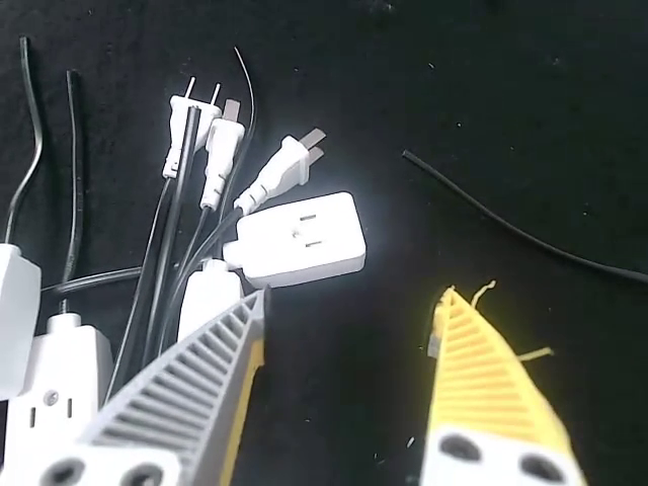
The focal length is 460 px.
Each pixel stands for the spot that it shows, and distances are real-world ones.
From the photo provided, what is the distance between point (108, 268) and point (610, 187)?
0.236m

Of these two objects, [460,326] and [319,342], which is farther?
[319,342]

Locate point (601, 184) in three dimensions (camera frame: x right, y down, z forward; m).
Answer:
(0.141, -0.025, 0.226)

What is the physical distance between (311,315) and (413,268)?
50mm

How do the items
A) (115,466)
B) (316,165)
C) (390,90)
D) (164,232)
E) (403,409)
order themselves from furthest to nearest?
(390,90) → (316,165) → (164,232) → (403,409) → (115,466)

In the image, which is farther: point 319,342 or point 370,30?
point 370,30

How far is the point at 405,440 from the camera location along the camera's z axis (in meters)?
0.172

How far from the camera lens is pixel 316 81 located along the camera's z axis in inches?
9.81

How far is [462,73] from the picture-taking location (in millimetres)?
256

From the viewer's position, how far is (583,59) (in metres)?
0.264

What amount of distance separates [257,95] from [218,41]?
4.6cm

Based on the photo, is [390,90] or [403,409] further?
[390,90]

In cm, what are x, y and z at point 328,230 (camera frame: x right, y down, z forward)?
(0.7, -0.3, 18.5)

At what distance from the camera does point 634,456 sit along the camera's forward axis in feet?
0.563

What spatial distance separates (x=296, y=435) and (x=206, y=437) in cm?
10.0

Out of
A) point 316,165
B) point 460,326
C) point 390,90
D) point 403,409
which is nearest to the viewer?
point 460,326

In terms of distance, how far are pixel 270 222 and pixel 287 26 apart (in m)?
0.141

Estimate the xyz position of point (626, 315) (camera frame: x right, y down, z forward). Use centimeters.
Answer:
(13.4, 3.4, 19.6)

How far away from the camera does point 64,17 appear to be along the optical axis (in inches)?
10.55

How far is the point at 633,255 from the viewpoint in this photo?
209mm

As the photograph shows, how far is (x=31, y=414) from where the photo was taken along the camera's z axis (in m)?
0.152

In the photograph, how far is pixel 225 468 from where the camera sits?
8.9 cm
